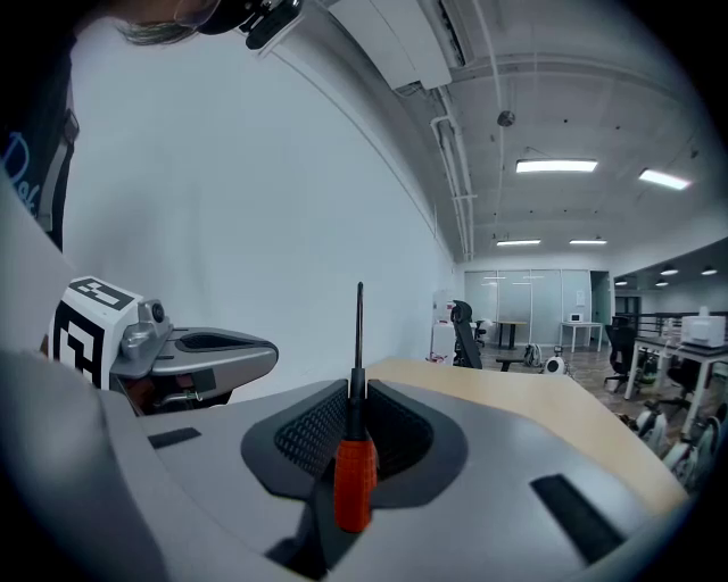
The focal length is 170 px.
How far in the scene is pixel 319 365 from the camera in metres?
0.61

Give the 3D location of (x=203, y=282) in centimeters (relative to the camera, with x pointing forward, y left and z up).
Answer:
(31.2, 37.1, 2.6)

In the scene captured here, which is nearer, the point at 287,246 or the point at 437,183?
the point at 287,246

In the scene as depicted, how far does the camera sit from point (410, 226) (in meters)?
1.47

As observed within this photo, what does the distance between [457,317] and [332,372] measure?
3.352ft

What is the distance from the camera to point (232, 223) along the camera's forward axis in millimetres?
363

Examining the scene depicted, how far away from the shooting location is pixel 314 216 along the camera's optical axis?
592mm

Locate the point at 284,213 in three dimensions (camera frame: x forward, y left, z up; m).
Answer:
(0.492, 0.251, 0.257)

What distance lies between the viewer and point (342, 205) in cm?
72.3

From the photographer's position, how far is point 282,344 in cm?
48.8

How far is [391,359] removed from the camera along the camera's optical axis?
992mm

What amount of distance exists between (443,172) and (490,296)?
3284 millimetres

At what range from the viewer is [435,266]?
2.29m

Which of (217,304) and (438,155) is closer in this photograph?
(217,304)

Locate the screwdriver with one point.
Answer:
(354, 449)

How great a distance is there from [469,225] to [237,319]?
3.73 meters

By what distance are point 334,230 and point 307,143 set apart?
0.37 meters

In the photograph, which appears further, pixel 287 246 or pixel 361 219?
pixel 361 219
